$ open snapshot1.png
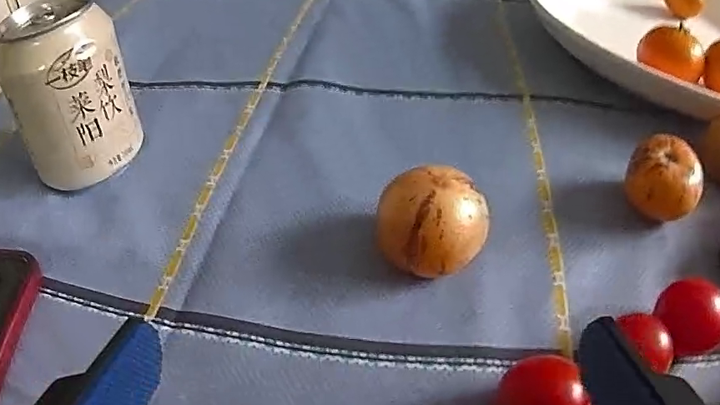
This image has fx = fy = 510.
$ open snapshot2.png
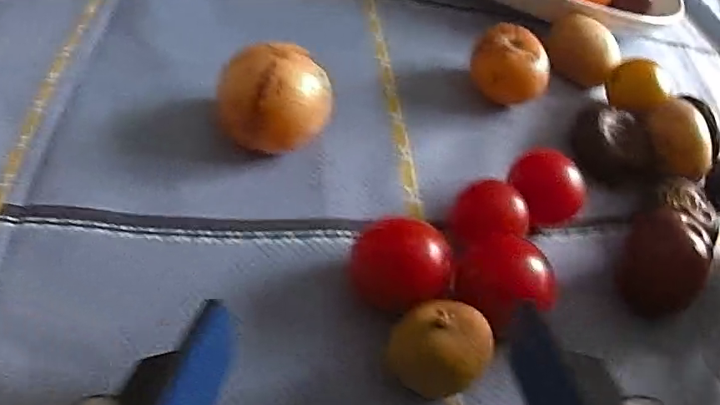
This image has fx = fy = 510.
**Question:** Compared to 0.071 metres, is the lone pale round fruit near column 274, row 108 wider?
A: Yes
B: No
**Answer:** B

